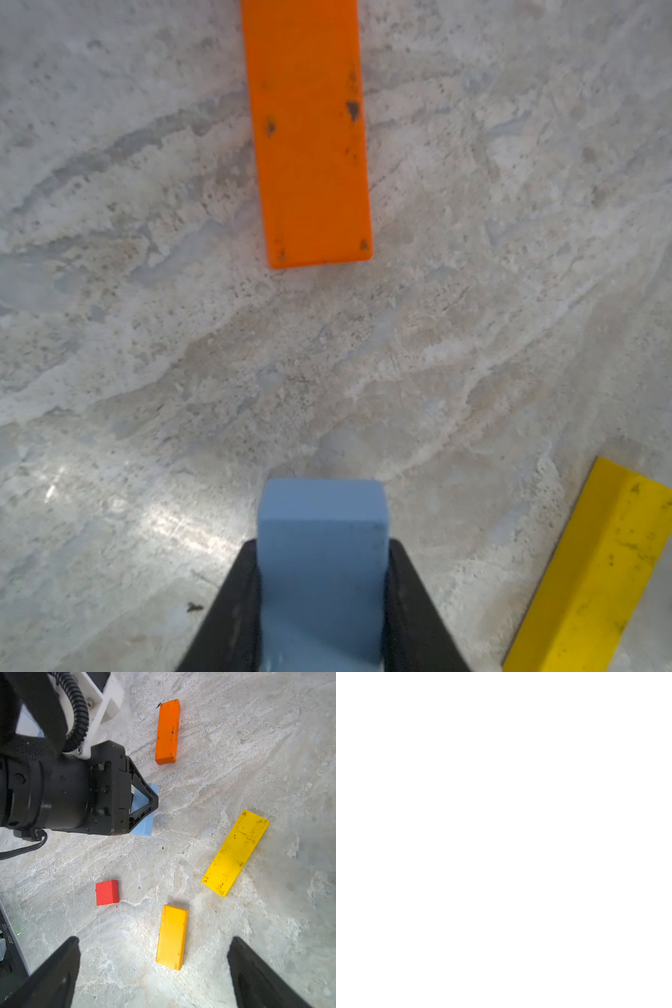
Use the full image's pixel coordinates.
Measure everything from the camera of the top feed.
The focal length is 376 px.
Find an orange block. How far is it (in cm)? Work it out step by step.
Pixel: (310, 134)
Edge pixels: (253, 134), (365, 128)
Span in pixels = √((365 − 253)² + (134 − 128)²) = 112 px
Physical span ≈ 2.9 cm
Depth = focal length × physical span / span in pixels = 376 × 2.9 / 112 = 9.7 cm
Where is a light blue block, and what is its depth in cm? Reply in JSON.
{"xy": [322, 559], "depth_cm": 8.2}
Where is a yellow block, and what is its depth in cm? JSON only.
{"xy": [599, 572], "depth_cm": 13.5}
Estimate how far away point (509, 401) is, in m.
0.135
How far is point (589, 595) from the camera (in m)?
0.136
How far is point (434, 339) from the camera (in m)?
0.126
